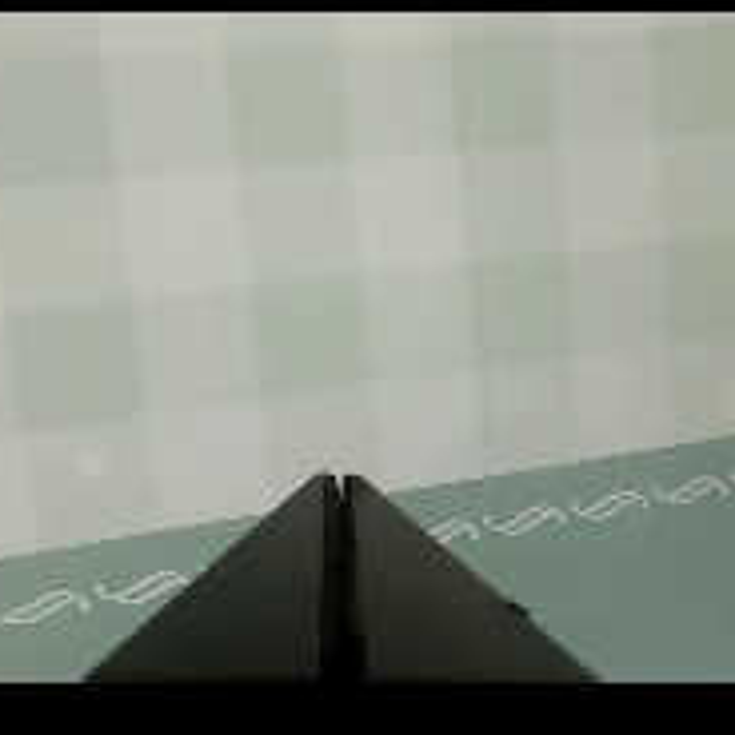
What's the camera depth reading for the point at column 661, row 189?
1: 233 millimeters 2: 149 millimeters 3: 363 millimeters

3: 363 millimeters

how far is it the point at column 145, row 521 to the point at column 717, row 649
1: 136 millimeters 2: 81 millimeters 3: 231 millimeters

3: 231 millimeters

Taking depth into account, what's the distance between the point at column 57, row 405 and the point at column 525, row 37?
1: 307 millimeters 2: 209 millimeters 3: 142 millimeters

2: 209 millimeters

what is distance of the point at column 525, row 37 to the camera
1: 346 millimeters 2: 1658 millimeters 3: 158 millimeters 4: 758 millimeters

1: 346 millimeters

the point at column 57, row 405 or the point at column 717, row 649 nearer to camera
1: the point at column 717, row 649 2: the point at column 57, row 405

2: the point at column 57, row 405

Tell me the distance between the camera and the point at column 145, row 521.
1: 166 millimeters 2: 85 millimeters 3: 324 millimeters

3: 324 millimeters

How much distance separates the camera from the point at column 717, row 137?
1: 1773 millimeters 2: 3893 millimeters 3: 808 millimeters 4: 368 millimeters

4: 368 millimeters

